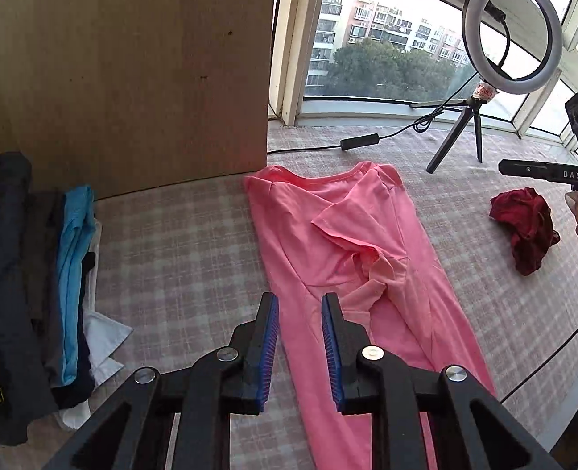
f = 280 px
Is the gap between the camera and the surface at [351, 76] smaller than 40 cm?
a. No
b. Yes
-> a. No
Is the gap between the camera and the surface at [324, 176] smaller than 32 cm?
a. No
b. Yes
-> a. No
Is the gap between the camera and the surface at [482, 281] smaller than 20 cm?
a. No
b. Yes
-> a. No
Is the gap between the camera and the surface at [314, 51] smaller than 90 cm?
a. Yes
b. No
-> a. Yes
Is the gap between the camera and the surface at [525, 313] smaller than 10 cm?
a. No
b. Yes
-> a. No
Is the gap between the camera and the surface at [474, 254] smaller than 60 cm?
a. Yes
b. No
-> a. Yes
